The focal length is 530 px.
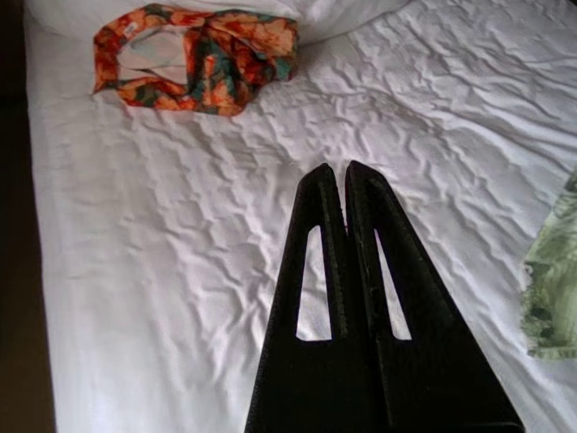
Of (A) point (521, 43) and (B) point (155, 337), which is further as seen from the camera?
(A) point (521, 43)

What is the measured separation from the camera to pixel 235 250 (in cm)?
85.4

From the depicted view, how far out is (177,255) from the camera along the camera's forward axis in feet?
2.826

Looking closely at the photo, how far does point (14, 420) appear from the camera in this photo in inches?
54.00

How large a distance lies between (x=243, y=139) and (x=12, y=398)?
998mm

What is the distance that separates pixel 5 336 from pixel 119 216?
2.832 ft

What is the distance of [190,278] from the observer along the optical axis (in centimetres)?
83.3

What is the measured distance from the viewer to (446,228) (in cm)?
81.8

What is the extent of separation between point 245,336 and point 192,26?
2.058 ft

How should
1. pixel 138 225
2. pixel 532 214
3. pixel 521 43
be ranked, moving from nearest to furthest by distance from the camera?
pixel 532 214, pixel 138 225, pixel 521 43

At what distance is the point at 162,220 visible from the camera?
35.77 inches

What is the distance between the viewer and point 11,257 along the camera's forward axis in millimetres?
1671

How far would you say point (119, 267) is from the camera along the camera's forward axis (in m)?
0.862

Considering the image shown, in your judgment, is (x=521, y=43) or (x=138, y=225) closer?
(x=138, y=225)

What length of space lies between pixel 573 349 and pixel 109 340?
0.645 meters

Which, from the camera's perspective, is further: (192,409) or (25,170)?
(25,170)

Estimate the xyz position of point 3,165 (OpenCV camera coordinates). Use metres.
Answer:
(-1.050, -0.186, 1.914)

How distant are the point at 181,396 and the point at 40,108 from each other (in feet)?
2.493

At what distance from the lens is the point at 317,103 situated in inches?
40.37

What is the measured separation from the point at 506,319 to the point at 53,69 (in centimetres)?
109.3

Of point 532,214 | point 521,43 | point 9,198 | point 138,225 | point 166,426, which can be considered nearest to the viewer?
point 166,426

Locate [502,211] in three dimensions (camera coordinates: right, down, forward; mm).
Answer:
(335, -8, 818)

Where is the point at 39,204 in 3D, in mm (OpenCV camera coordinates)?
(-470, -22, 982)
